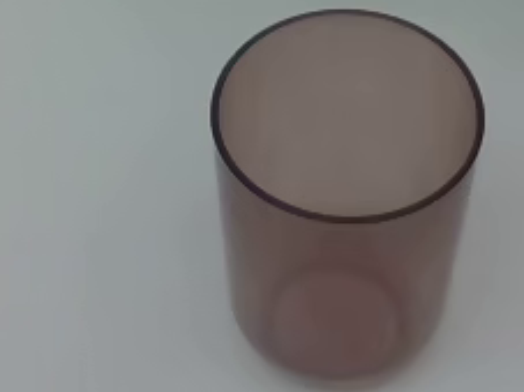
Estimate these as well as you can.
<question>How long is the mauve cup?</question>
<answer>Estimated 10.6 cm.</answer>
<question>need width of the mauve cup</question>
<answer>Looks like 6.4 cm.</answer>
